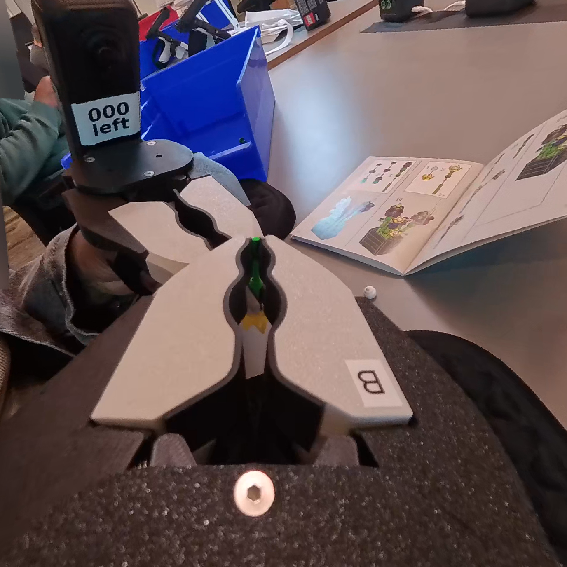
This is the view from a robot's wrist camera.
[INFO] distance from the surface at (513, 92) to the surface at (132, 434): 39.7 centimetres.
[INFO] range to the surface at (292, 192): 32.5 centimetres.
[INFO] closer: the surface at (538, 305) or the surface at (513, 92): The surface at (538, 305).
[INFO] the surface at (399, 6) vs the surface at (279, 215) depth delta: 26.4 centimetres.
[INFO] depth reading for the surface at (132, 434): 6.2 centimetres.
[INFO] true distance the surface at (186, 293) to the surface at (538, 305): 17.6 centimetres.
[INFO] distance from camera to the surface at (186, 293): 9.5 centimetres.
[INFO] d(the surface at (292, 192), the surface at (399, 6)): 47.2 centimetres.
